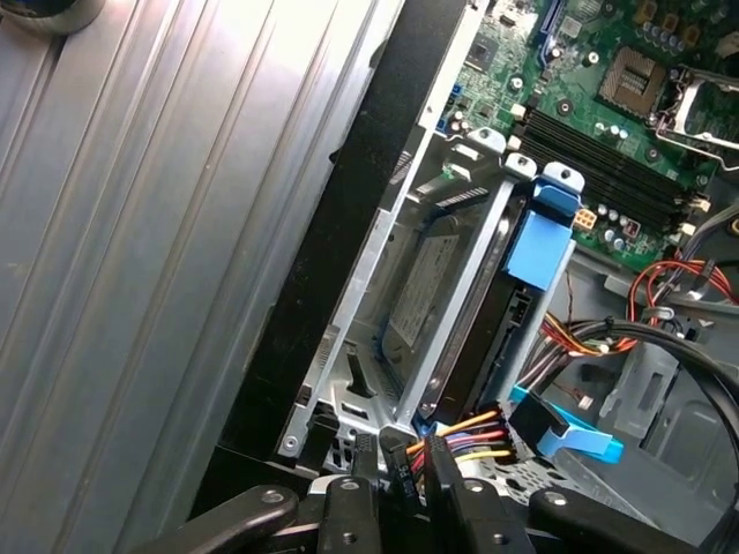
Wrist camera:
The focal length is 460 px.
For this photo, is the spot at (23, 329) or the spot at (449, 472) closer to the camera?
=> the spot at (449, 472)
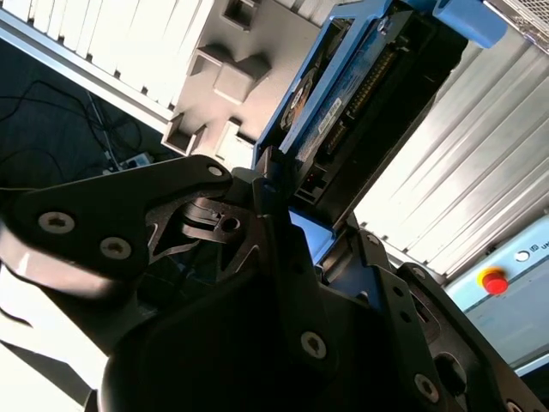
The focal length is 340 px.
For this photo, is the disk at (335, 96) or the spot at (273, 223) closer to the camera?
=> the spot at (273, 223)
